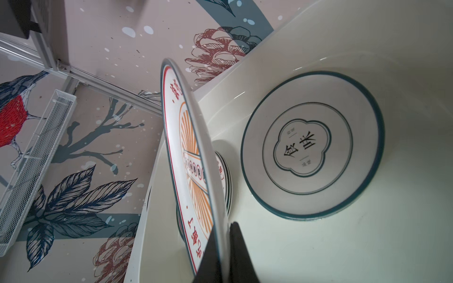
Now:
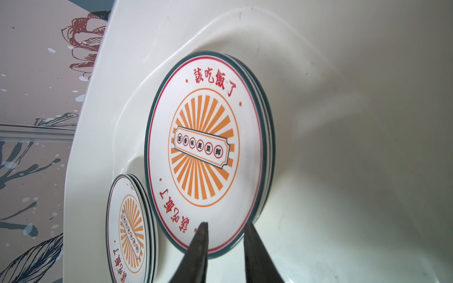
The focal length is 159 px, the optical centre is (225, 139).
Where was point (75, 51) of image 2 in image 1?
[195, 50]
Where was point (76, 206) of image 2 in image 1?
[164, 161]
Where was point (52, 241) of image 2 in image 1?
[123, 183]
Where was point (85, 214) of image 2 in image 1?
[168, 169]
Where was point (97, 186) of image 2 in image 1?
hidden
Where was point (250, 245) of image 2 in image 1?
on the gripper
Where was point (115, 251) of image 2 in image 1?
hidden
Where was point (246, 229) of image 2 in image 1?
on the gripper
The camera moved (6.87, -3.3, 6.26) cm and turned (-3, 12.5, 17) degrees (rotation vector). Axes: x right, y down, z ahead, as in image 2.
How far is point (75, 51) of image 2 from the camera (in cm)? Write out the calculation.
Match in image 1: (195, 50)
Lens distortion: small, but non-square pixels can throw off triangulation
Depth by eye ≈ 32.4 cm
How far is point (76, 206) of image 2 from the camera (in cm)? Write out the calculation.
Match in image 1: (164, 161)
Lens distortion: small
With the camera's turn undone = (164, 161) rotated by (3, -12.5, -17) degrees = (131, 179)
Parallax in x = 131 - 76 = 55 px
Pixels from centre = 131 - 225 = -94 px
Depth = (focal length × move right - pixels from centre × move ahead) / parallax = (159 × 6.87 - (-94) × 6.26) / 55 = (1092.33 - (-588.44)) / 55 = 1680.77 / 55 = 30.6 cm
